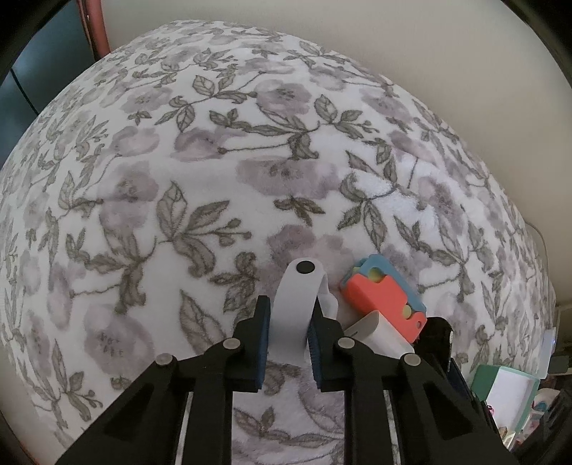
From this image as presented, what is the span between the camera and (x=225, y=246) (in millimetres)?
149

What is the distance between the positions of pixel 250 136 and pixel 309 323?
0.535ft

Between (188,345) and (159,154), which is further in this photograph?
(159,154)

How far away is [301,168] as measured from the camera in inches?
6.24

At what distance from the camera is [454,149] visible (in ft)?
0.73

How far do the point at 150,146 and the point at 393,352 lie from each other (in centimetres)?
25.4

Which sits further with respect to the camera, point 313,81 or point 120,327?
point 313,81

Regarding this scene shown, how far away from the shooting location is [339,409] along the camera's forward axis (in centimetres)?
12.6

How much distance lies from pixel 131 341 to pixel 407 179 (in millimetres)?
278

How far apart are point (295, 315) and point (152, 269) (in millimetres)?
107

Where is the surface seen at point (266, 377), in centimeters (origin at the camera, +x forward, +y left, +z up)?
(12.8, 1.3, -8.8)

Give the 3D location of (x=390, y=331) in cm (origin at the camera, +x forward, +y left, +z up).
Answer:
(10.9, -6.0, -4.9)

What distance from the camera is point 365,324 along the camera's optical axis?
4.87 inches

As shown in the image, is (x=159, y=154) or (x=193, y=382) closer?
(x=193, y=382)

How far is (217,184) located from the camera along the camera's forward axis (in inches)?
6.08

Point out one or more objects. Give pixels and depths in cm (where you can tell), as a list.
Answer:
- white charger plug (381, 334): 10.7 cm
- orange-and-blue toy (384, 295): 13.3 cm
- white strap-like band (295, 304)

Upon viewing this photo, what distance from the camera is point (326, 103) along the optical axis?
206 millimetres

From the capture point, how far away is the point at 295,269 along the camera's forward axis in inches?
4.54
